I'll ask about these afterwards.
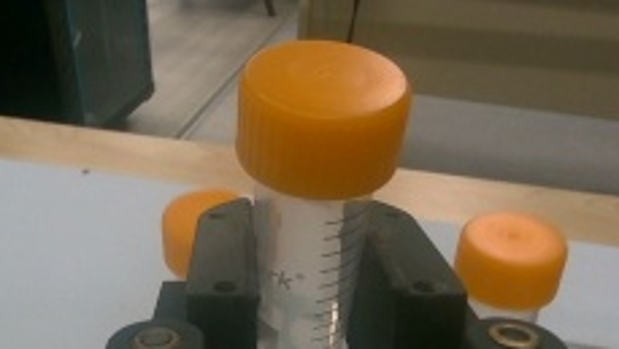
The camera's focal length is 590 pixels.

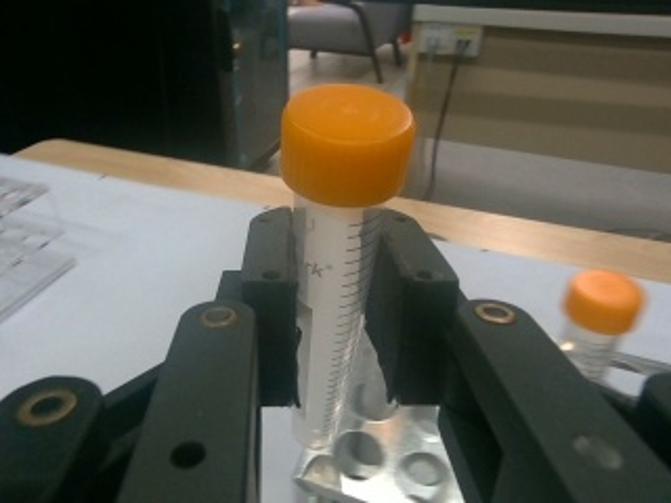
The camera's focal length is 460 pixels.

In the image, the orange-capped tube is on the right.
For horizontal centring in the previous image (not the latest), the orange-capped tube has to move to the right.
